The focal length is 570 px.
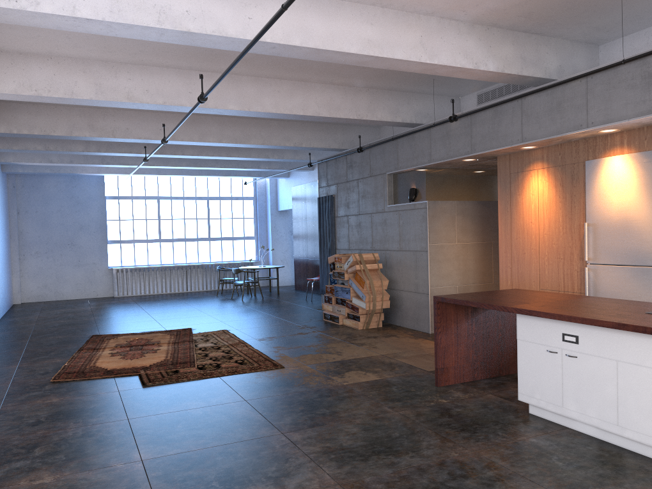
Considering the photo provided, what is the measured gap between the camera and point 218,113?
8424 mm

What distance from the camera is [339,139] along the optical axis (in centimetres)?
1203

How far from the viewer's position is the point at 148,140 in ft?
34.8

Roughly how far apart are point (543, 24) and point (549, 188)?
2036 millimetres

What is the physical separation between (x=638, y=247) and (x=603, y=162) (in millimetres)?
1086

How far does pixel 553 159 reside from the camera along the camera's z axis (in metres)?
7.22

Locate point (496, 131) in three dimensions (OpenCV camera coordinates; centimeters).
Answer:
(227, -150, 749)

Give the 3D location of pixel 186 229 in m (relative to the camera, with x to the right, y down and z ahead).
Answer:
(-4.40, -0.48, 18.16)

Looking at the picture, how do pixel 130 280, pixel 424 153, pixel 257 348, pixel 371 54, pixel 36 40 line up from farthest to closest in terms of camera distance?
pixel 130 280, pixel 424 153, pixel 257 348, pixel 36 40, pixel 371 54

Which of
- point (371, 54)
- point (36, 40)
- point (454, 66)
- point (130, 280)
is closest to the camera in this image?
point (371, 54)

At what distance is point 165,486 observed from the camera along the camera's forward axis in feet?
12.4

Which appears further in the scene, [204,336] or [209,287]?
[209,287]

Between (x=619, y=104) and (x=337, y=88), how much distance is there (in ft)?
14.2

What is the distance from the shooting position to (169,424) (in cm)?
504

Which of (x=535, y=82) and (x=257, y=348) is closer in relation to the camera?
(x=535, y=82)

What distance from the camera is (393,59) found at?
5978 mm

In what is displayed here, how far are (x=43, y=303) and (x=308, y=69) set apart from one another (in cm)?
1161

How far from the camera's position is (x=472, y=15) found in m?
6.11

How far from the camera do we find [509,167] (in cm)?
797

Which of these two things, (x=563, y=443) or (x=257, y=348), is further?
(x=257, y=348)

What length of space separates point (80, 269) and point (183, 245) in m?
3.03

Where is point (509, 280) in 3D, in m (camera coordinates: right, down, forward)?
(2.64, 0.52, 8.04)

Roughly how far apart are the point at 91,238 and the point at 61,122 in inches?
301
